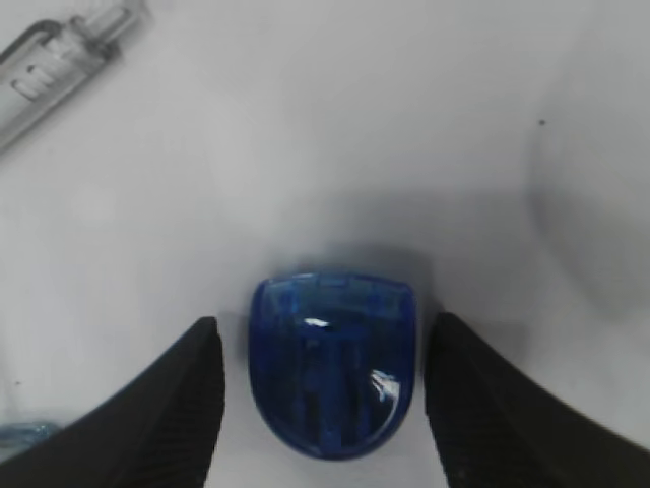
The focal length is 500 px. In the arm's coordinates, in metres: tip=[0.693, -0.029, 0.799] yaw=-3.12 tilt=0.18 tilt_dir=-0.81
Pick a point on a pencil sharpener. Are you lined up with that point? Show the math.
Pencil sharpener: pixel (333, 367)
Spot straight below the gripper: (322, 329)
Gap right in the picture ≈ 0.004 m
Gap up in the picture ≈ -0.001 m
Picture right, in the arm's axes = (cos(yaw), sin(yaw)) = (cos(-3.12), sin(-3.12)) = (-1.000, -0.022)
Picture up, in the arm's axes = (-sin(yaw), cos(yaw)) = (0.022, -1.000)
Move = gap right × picture right + gap up × picture up = 0.004 × (-1.000, -0.022) + (-0.001) × (0.022, -1.000) = (-0.004, 0.001) m
New position = tip + move = (0.693, -0.029) + (-0.004, 0.001) = (0.689, -0.028) m
Length of the move = √((-0.004)² + 0.001²) = 0.004 m
Lined up (within 0.02 m)? 0.004 < 0.02, so yes
